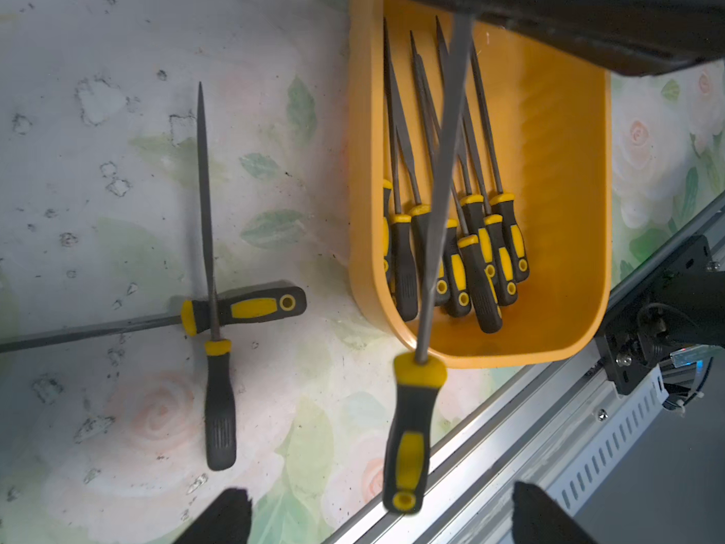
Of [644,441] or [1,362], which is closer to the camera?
[1,362]

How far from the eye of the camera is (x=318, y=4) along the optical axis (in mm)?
209

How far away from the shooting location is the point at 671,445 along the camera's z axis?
329 mm

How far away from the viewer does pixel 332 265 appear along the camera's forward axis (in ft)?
0.68

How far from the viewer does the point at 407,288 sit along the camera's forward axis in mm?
205

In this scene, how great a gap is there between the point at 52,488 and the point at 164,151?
15.2 centimetres

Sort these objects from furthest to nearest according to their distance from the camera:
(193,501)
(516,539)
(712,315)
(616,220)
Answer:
1. (616,220)
2. (712,315)
3. (193,501)
4. (516,539)

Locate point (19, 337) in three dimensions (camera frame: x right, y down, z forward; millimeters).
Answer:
(-147, 27, 156)

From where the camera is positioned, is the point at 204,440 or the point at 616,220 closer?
the point at 204,440

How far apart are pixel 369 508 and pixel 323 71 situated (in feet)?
0.82

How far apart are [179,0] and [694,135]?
0.49 meters

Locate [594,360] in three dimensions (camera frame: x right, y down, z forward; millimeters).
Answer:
(207, 74, 293)

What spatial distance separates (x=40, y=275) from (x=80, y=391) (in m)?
0.05

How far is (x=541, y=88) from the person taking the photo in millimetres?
245

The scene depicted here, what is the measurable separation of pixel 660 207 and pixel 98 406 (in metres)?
0.47

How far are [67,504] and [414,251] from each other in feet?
0.68

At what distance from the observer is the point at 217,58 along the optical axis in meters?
0.19

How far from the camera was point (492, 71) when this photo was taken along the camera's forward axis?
0.821ft

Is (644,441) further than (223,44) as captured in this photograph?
Yes

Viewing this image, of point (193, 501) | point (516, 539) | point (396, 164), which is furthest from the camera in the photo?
point (396, 164)

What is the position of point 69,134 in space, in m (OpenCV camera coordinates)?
(-0.130, -0.057, 0.165)

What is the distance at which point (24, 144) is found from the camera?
0.16m

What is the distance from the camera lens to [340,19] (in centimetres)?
21.4
